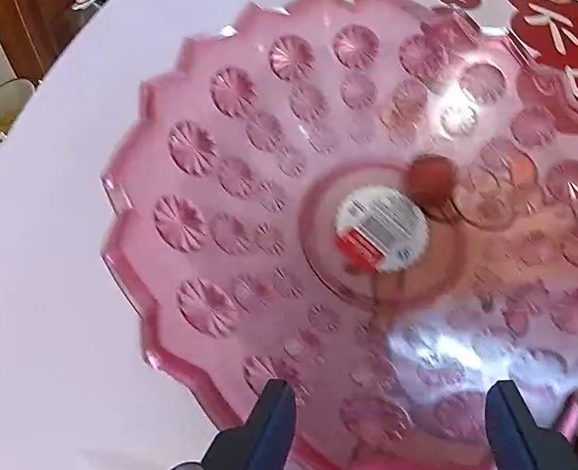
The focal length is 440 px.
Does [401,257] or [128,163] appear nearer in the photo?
[128,163]

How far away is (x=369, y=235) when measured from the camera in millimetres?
247

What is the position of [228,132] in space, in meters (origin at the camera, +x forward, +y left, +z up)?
(0.237, 0.034, 0.056)

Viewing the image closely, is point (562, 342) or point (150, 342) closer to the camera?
point (150, 342)

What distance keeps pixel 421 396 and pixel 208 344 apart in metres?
0.095

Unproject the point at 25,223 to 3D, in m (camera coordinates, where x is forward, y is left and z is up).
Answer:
(0.251, 0.173, 0.012)

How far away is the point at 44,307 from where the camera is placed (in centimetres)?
22.9

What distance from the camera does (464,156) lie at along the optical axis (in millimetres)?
266

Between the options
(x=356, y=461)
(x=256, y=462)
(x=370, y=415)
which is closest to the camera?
(x=256, y=462)

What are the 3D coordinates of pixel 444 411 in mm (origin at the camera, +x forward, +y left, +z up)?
(168, -64, -74)

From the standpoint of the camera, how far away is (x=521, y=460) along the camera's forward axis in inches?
2.91

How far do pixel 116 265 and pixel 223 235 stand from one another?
0.065 meters

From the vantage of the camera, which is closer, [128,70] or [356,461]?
[356,461]

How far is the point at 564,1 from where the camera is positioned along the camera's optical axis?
402mm

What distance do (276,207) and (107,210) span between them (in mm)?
105

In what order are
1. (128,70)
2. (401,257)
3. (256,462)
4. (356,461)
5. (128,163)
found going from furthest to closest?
(128,70), (401,257), (128,163), (356,461), (256,462)

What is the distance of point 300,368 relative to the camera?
0.183 m

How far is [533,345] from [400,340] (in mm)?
69

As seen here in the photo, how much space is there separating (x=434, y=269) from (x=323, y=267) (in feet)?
0.211

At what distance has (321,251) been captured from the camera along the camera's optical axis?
0.244 meters

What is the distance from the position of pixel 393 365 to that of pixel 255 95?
16.6 cm

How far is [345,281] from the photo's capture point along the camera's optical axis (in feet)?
0.780

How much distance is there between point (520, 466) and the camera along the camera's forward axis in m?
0.074
